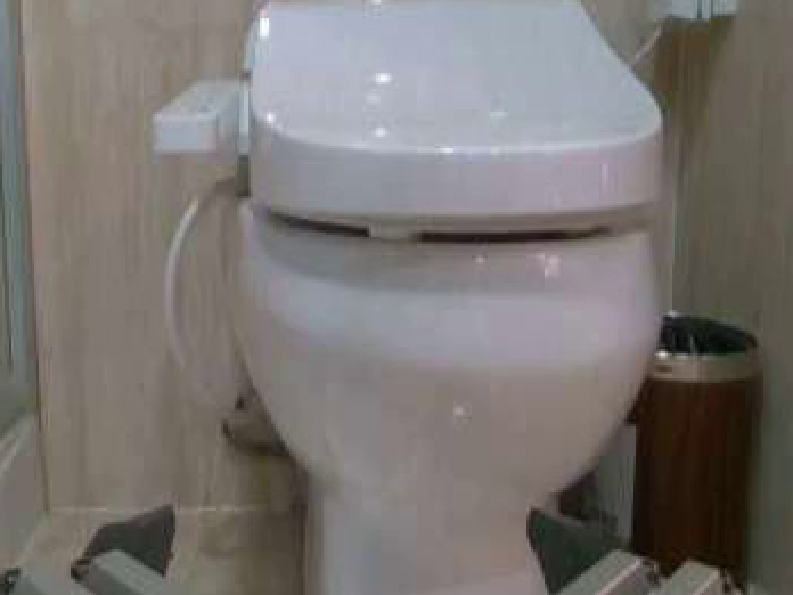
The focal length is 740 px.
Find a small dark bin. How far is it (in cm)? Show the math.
Pixel: (696, 416)
Edge pixels: (637, 442), (753, 451)
Size in pixels = √((753 − 637)² + (451 − 442)²) = 116 px
Physical size ≈ 14.1 cm
Depth = focal length × physical size / size in pixels = 740 × 14.1 / 116 = 89.9 cm
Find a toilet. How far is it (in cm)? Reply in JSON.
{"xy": [440, 267], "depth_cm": 49.2}
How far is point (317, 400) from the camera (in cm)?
53.7
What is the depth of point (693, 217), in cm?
110.9
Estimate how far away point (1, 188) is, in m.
1.129
